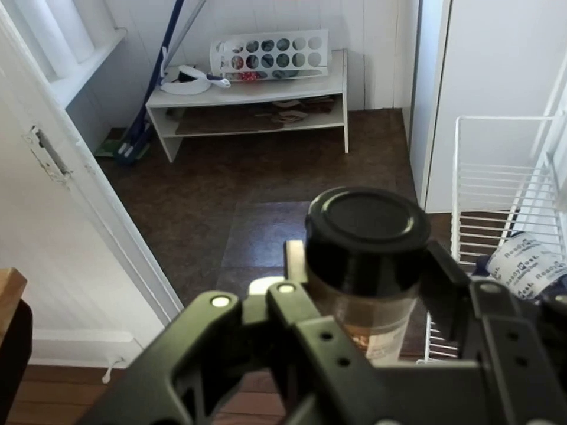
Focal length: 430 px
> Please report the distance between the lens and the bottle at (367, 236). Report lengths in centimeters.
14.2 cm from the camera.
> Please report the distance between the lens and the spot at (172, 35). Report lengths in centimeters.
158.0 cm from the camera.
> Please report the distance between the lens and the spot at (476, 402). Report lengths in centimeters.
8.5 cm from the camera.
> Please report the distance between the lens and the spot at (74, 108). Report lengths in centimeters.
178.8 cm from the camera.
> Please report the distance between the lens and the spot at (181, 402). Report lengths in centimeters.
8.7 cm from the camera.
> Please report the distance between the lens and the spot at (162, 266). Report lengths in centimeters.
144.1 cm from the camera.
